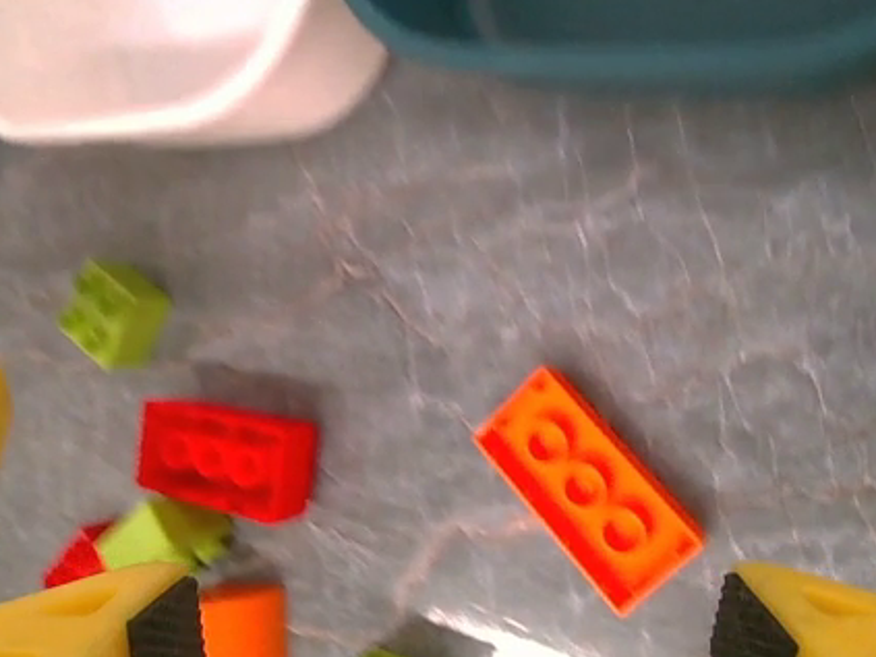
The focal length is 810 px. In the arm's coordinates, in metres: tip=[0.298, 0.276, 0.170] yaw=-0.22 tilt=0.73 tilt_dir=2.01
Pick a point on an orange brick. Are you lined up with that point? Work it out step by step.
Orange brick: at (591, 490)
Spot straight below the gripper: (716, 472)
Error right in the image ≈ -0.032 m
Error up in the image ≈ -0.006 m
Image right, in the arm's axes = (cos(yaw), sin(yaw)) = (cos(-0.22), sin(-0.22)) = (0.976, -0.218)
Image up, in the arm's axes = (-sin(yaw), cos(yaw)) = (0.218, 0.976)
Move = error right × image right + error up × image up = -0.032 × (0.976, -0.218) + (-0.006) × (0.218, 0.976) = (-0.033, 0.001) m
Goal = tip + move = (0.298, 0.276) + (-0.033, 0.001) = (0.265, 0.277) m
Length of the move = √((-0.033)² + 0.001²) = 0.033 m
Lined up (within 0.02 m)? 0.033 ≥ 0.02, so no
